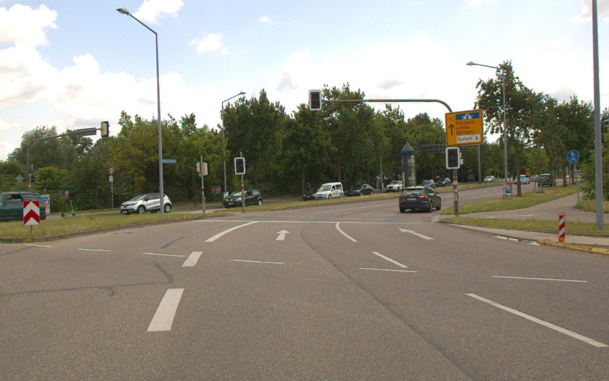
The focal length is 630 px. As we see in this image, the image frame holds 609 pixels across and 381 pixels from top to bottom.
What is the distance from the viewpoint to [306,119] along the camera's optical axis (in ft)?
240

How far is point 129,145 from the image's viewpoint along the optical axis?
53.4m

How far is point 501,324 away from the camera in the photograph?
22.0ft

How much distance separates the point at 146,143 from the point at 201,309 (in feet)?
162

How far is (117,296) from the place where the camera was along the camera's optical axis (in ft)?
29.2

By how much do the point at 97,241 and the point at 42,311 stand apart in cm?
1191

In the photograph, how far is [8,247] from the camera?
17900 mm

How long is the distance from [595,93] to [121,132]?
4288 centimetres

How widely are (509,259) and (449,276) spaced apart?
9.31 feet

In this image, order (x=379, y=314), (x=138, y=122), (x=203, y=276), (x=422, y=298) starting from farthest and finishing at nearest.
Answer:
1. (x=138, y=122)
2. (x=203, y=276)
3. (x=422, y=298)
4. (x=379, y=314)

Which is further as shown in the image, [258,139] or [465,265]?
[258,139]

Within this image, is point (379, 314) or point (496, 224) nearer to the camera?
point (379, 314)

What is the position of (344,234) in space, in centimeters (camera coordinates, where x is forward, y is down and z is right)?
(1974, 132, 126)

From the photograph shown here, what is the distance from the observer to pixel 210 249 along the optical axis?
1565cm

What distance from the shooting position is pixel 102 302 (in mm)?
8508

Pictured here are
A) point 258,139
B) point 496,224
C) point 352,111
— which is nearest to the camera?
point 496,224

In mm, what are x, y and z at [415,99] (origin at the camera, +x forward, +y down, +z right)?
(30104, -4143, 5313)

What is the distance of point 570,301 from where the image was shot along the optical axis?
7905 millimetres

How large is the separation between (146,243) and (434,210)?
21.4m

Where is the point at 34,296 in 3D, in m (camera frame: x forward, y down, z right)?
(9.10, 1.48, -3.96)

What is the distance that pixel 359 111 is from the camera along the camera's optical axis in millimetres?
78433

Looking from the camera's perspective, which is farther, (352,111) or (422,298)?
(352,111)

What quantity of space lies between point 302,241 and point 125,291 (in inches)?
338
